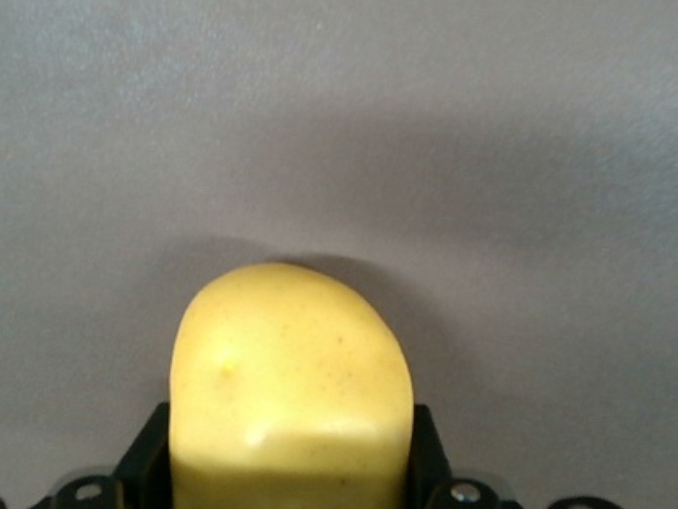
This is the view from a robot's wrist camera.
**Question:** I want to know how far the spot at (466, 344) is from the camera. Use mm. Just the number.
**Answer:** 156

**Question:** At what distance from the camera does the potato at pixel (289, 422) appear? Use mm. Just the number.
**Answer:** 128

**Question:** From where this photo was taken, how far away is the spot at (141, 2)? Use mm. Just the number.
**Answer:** 141

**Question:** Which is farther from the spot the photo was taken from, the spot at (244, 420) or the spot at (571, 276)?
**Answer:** spot at (571, 276)

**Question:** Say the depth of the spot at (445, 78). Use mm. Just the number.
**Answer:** 142

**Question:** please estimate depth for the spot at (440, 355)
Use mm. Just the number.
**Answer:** 157

